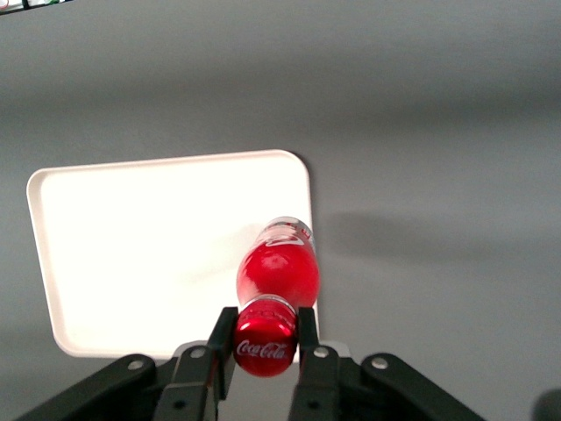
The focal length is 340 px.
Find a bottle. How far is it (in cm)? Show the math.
Pixel: (277, 281)
Edge pixels: (237, 294), (315, 299)
Span in the image = √((315 − 237)² + (299 − 294)²) = 78 px
Physical span ≈ 4.3 cm
Depth = focal length × physical span / span in the image = 340 × 4.3 / 78 = 18.7 cm
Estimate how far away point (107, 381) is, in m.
0.095
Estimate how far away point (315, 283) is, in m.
0.190
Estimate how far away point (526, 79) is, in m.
0.350
